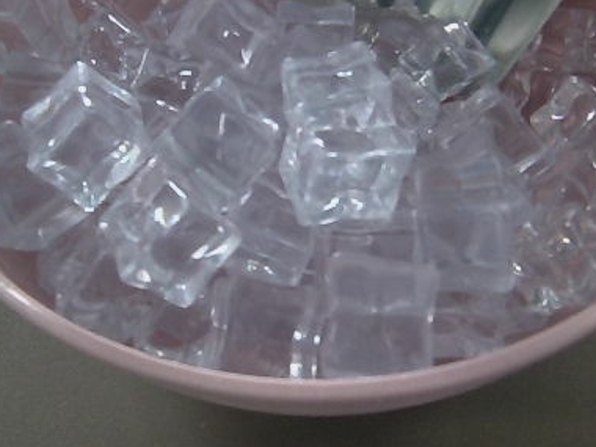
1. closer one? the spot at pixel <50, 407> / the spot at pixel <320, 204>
the spot at pixel <320, 204>
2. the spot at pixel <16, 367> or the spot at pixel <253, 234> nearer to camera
the spot at pixel <253, 234>
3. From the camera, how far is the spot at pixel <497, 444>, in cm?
21.4 cm
